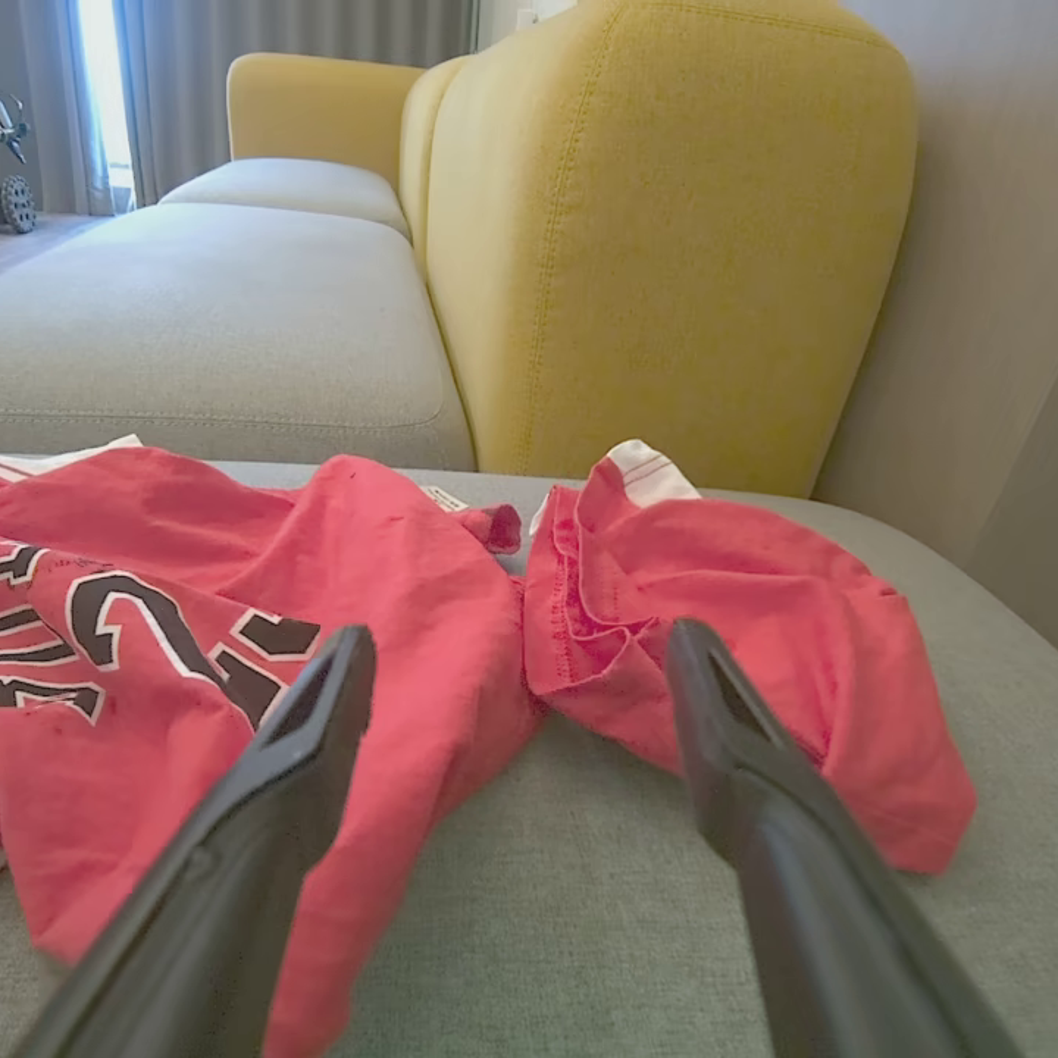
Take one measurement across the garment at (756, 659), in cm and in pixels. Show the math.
Physical size ≈ 17.0 cm
Endpoints: (531, 543), (963, 766)
Apparent size = sqrt((963 - 531)^2 + (766 - 543)^2) = 486 px
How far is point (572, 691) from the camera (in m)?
0.23
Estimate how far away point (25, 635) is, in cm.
25.1
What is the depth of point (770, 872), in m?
0.07
